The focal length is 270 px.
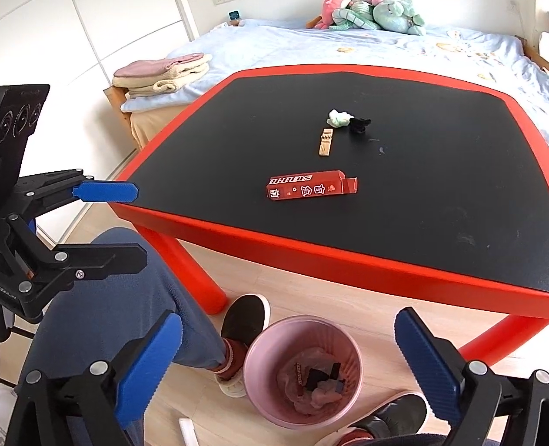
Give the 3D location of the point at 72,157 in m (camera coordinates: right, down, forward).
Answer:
(-1.149, -0.392, 1.174)

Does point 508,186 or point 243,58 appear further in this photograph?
point 243,58

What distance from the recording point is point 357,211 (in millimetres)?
256

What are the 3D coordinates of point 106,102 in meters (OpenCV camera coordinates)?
(-1.021, -0.743, 1.269)

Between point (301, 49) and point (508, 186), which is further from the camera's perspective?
point (301, 49)

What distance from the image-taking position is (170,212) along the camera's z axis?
1.055 feet

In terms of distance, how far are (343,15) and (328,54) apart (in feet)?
1.842

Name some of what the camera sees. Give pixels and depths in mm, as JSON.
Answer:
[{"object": "carton", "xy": [311, 185], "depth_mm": 278}]

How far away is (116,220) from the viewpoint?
1.143 m

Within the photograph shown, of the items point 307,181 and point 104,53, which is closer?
point 307,181

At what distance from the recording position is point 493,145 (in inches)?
11.00

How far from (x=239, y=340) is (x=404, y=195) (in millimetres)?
504

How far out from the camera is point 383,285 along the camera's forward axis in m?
0.228

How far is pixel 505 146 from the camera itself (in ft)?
0.895

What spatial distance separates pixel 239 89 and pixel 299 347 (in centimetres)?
59.9

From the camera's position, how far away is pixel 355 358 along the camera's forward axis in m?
0.398

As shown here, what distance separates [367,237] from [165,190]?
10.90 inches

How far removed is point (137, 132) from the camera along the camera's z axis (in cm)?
106.6
